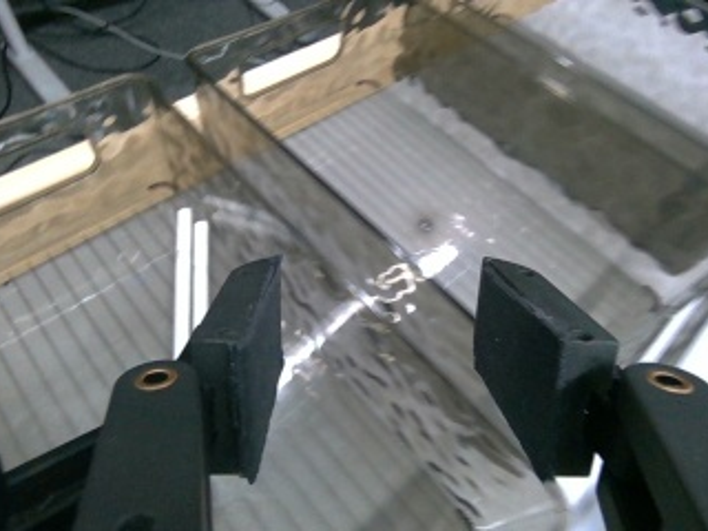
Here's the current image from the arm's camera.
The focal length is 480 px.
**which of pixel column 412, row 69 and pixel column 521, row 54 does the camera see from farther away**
The farther one is pixel column 412, row 69.

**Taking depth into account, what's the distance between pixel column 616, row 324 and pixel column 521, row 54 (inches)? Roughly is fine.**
Approximately 7 inches.

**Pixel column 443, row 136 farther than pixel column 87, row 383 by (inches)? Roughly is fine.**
Estimated 5 inches.

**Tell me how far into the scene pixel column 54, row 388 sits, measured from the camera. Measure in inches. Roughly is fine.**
About 9 inches from the camera.

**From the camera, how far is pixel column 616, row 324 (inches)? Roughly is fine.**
Its depth is about 11 inches.

